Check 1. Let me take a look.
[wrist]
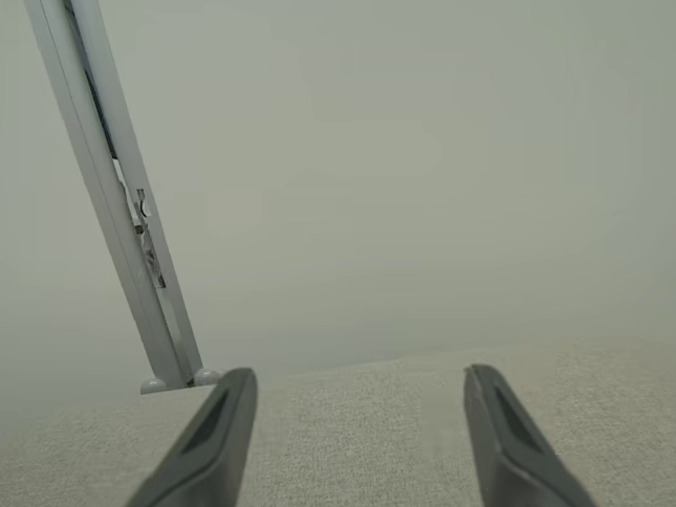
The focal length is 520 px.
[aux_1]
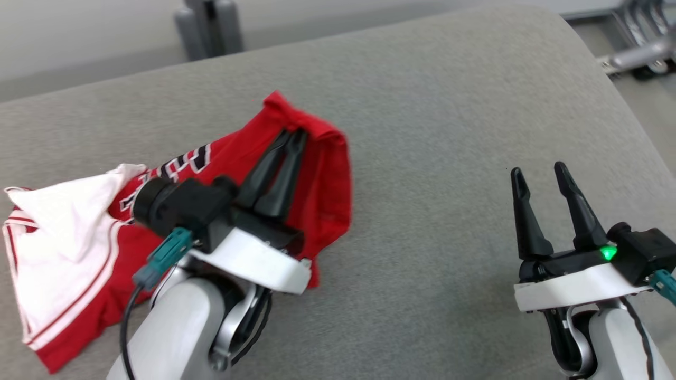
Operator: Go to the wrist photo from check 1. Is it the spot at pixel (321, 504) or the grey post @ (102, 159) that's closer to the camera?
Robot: The spot at pixel (321, 504)
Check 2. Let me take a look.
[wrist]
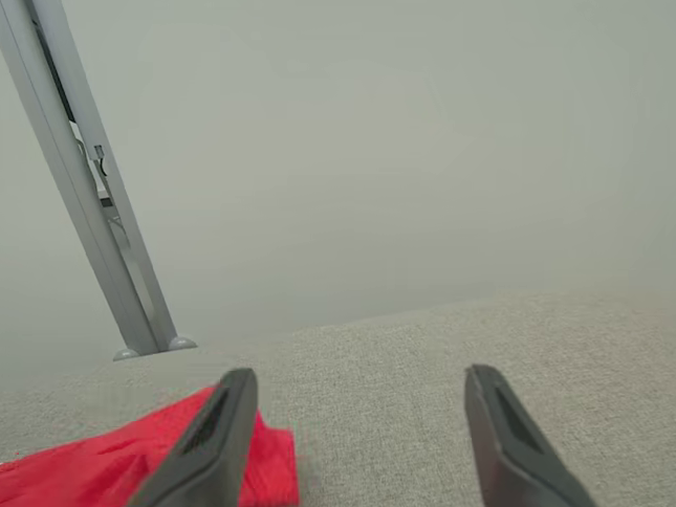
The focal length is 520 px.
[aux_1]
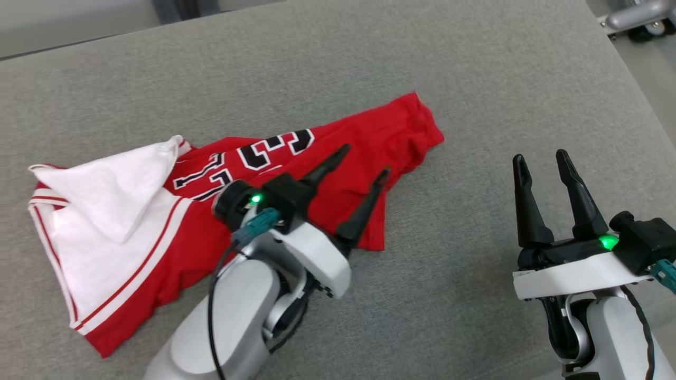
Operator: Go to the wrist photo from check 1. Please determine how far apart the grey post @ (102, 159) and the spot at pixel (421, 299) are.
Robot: About 441 millimeters
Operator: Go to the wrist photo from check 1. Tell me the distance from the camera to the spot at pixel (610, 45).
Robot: About 619 millimeters
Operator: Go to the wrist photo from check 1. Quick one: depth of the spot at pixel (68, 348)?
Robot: About 727 millimeters
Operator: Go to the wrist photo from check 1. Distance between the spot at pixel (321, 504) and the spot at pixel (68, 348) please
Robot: About 587 millimeters
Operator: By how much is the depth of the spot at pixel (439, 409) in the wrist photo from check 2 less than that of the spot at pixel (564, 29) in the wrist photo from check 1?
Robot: 332 millimeters
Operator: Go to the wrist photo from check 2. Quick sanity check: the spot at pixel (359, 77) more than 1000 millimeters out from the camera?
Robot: No
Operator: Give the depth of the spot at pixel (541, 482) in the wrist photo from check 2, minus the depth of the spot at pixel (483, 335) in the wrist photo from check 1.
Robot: -653 millimeters
